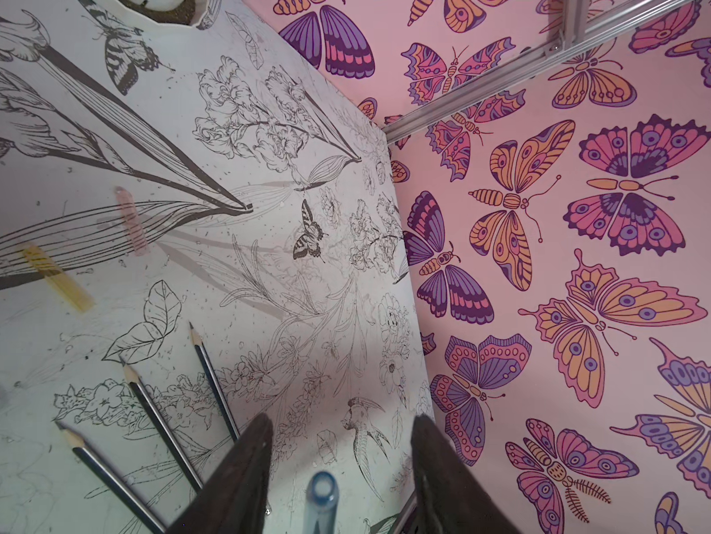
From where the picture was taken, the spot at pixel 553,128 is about 62.6 cm away.
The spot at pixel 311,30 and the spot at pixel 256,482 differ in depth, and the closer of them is the spot at pixel 256,482.
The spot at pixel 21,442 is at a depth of 16.2 cm.
